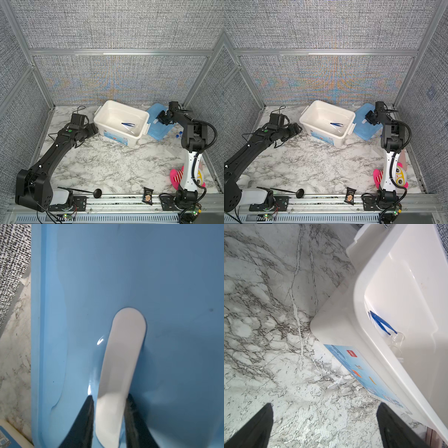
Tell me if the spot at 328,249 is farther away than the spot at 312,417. Yes
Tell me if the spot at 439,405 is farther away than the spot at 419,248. Yes
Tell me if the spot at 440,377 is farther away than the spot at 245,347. Yes
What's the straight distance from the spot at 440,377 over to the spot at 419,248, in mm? 262 mm
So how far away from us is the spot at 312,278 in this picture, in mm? 278 mm
